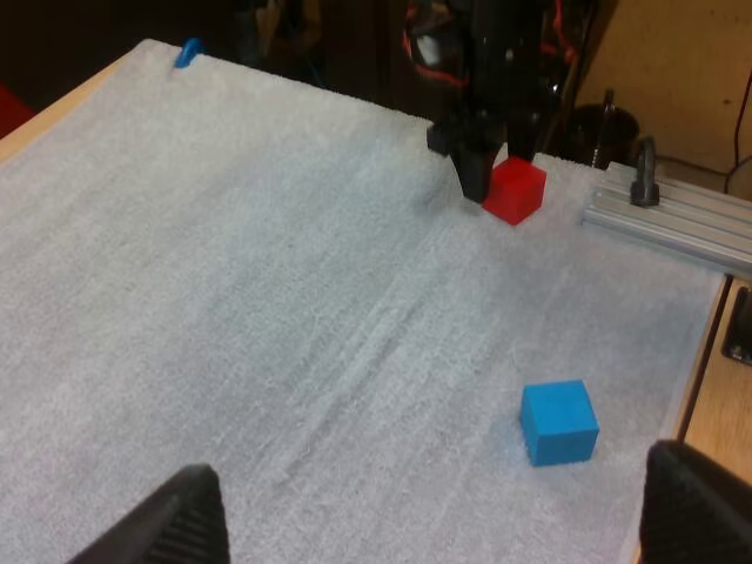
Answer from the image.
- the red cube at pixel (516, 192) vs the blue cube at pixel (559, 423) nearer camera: the blue cube
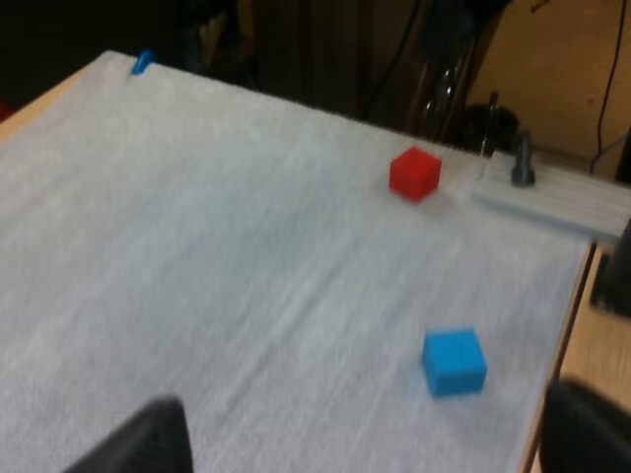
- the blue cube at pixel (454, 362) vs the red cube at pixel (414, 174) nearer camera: the blue cube
